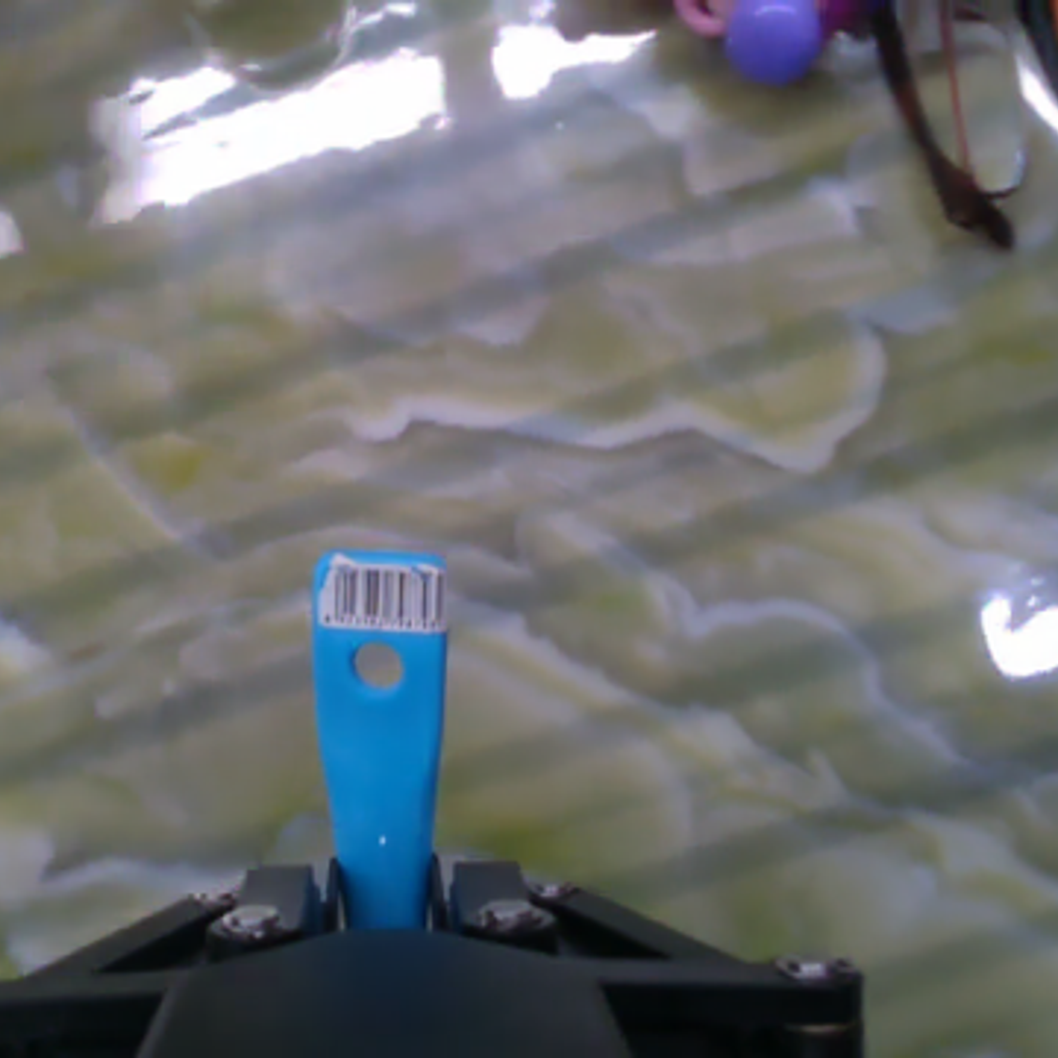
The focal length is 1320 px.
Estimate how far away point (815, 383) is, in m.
0.348
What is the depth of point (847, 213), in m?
0.352
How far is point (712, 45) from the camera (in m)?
0.360
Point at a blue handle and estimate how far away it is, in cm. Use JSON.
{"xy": [377, 586], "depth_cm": 16.0}
